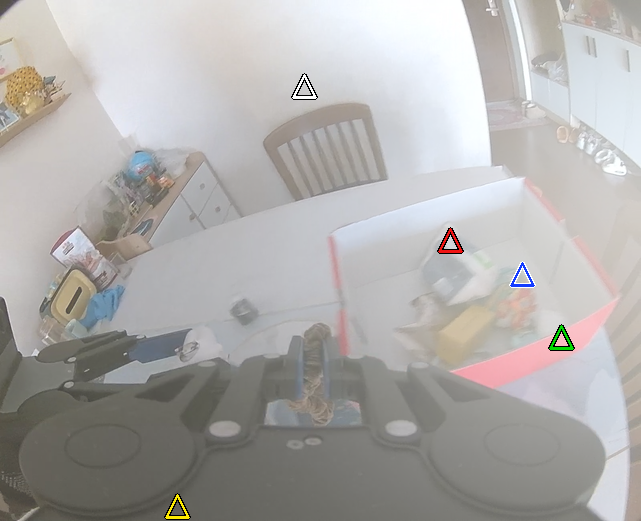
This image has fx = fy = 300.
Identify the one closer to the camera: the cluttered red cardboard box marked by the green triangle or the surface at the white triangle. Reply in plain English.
The cluttered red cardboard box marked by the green triangle, by the look of it.

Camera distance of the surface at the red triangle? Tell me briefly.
Estimated at 342 millimetres.

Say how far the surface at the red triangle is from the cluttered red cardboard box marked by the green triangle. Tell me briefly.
Around 187 millimetres, point to point.

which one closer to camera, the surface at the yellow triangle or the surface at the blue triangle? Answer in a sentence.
The surface at the yellow triangle is closest.

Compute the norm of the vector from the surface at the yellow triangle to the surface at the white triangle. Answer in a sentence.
I get 1271 millimetres.

